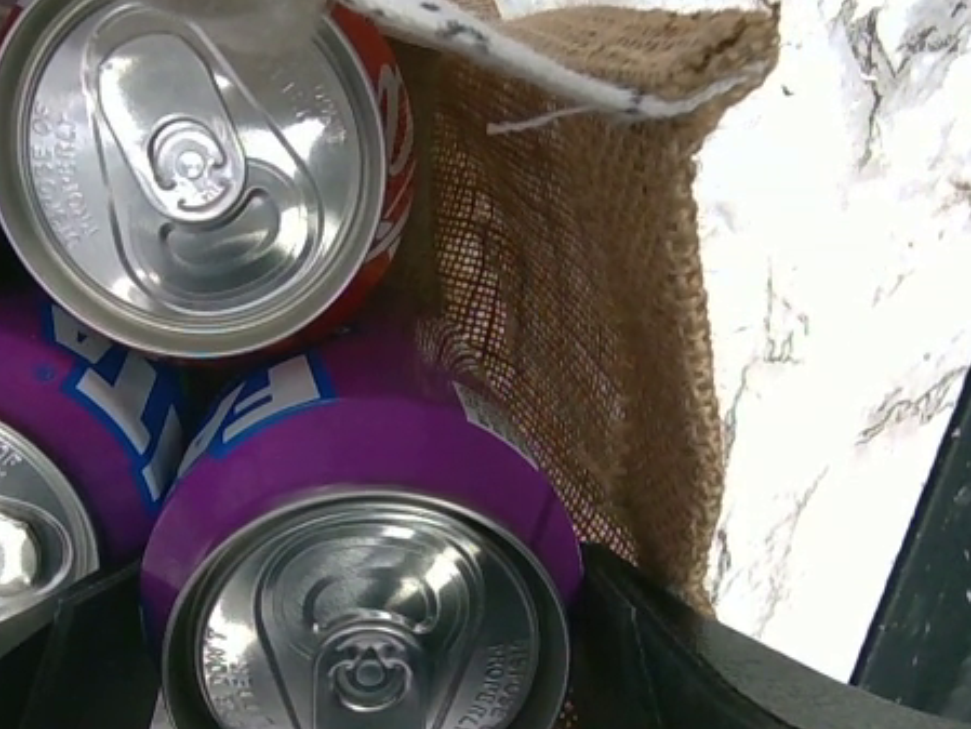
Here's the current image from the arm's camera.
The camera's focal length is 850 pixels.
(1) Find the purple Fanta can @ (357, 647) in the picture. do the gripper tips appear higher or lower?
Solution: Higher.
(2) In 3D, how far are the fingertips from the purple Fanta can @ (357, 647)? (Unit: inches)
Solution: About 1.4 inches.
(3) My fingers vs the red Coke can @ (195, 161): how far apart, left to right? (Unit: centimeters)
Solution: Left 2.1 centimeters.
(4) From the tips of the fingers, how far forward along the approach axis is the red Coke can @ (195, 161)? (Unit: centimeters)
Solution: About 2.2 centimeters.
